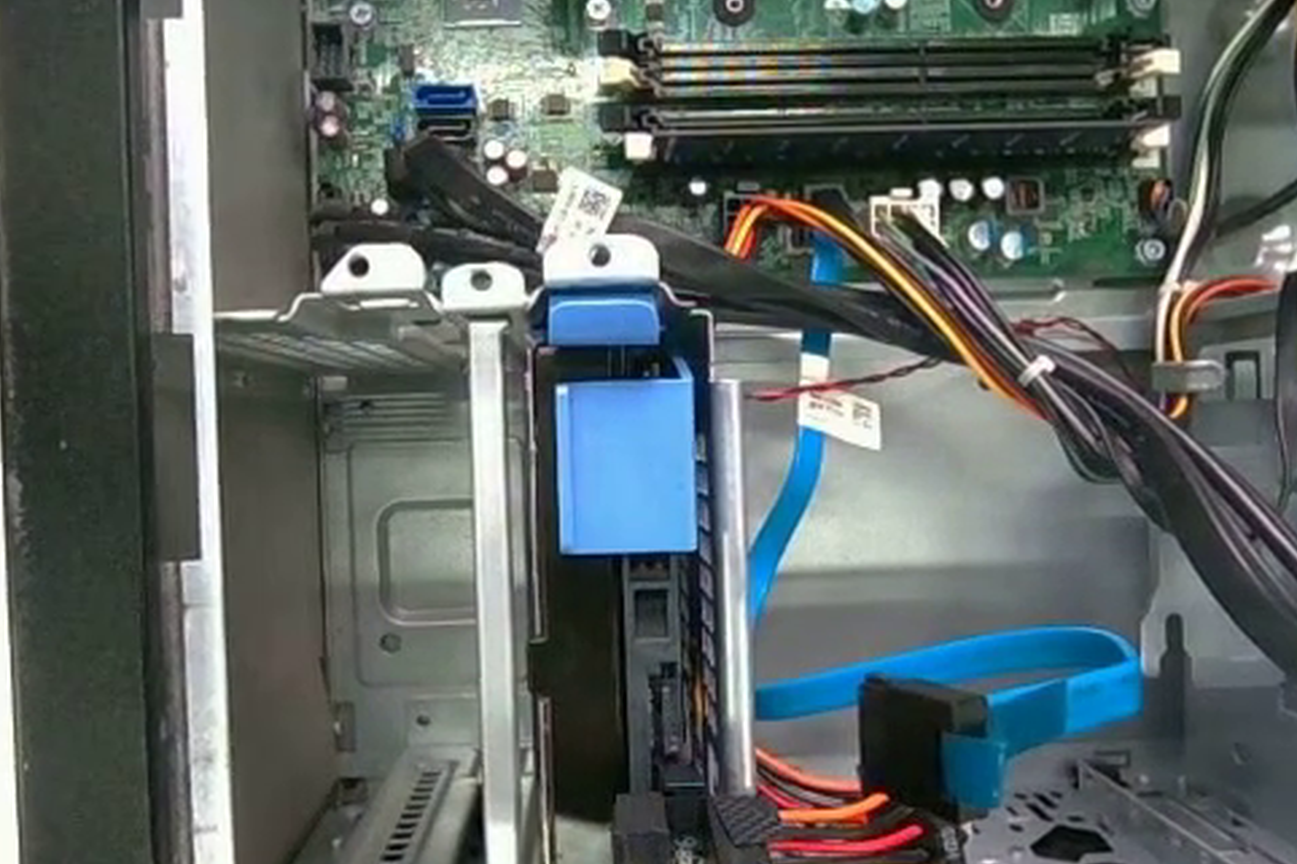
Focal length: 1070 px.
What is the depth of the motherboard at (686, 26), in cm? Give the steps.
True size ≈ 24.4 cm
Edges: (310, 26), (1163, 26)
Size in pixels = 1163 - 310 = 853 px
Distance from the camera = focal length * true size / size in pixels = 1070 * 24.4 / 853 = 30.6 cm
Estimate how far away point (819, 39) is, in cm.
30.5
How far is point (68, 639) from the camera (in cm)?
14.3
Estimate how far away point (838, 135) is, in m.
0.278
